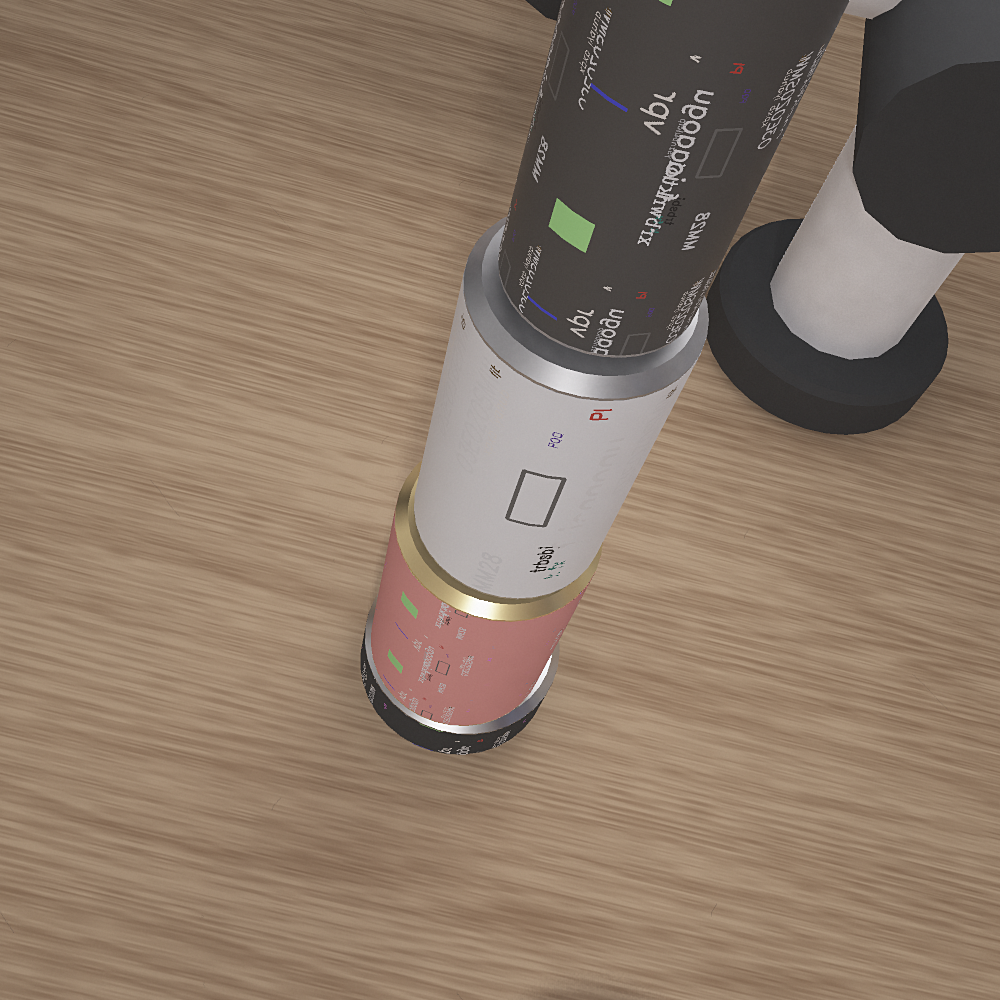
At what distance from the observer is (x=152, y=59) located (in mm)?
698

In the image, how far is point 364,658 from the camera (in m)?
0.503

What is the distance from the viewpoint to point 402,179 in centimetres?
68.4

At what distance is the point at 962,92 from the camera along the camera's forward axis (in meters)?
0.464

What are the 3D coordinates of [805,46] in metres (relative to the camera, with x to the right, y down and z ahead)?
(0.056, -0.084, 0.216)

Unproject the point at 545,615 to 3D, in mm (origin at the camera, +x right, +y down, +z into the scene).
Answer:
(15, 39, 396)

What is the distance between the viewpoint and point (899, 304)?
0.589 metres

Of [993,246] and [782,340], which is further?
[782,340]

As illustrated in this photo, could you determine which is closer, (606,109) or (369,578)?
(606,109)

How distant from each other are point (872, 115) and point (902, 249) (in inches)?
3.53

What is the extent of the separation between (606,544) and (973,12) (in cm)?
28.0

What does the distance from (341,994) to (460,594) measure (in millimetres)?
180

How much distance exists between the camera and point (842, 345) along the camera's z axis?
2.025 feet

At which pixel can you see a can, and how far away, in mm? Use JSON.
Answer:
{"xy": [534, 440], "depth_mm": 309}

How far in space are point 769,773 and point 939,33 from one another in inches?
12.72

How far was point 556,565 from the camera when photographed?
0.370m

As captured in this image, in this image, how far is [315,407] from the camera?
591 mm

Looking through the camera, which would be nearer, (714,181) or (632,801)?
(714,181)
